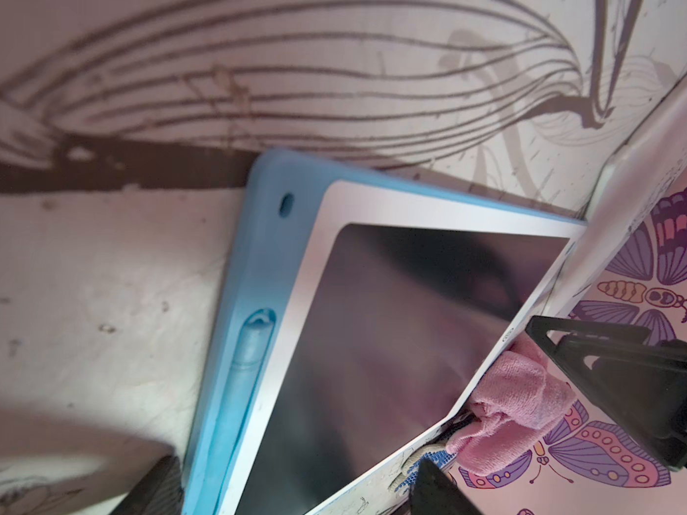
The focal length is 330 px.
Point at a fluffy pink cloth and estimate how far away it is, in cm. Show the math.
Position in the image: (521, 400)
Opposite edges: (456, 460), (546, 370)
Size in pixels = sqrt((546 - 456)^2 + (460 - 370)^2) = 127 px
Real size: about 12.1 cm
Distance = focal length * real size / size in pixels = 330 * 12.1 / 127 = 31.4 cm
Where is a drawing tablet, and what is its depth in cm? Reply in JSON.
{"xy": [384, 284], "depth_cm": 10.3}
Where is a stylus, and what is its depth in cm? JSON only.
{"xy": [259, 324], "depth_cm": 7.8}
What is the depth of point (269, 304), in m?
0.08
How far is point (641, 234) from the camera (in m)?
0.48
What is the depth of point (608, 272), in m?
0.50
